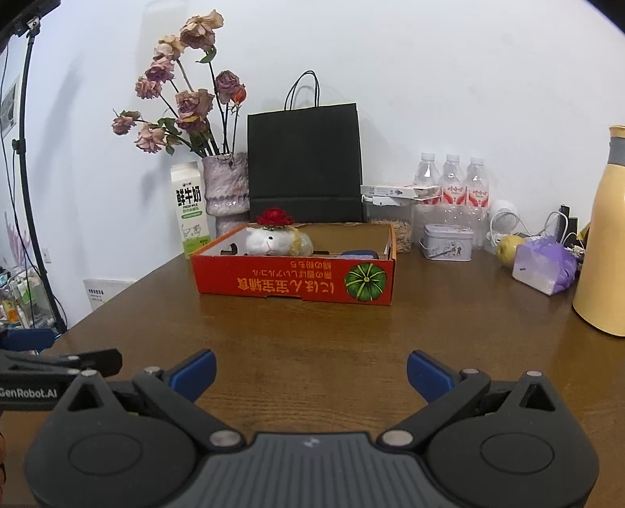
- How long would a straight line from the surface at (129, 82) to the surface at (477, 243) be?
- roughly 1176 mm
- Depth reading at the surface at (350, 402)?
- 240 mm, roughly.
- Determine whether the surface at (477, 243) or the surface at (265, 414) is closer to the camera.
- Pretty sure it's the surface at (265, 414).
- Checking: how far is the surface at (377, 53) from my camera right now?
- Looks like 584 mm.
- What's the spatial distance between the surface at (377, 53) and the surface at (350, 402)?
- About 727 mm, straight-line.
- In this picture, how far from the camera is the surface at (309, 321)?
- Somewhere near 381 mm.
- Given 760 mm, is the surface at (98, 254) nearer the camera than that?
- Nope.
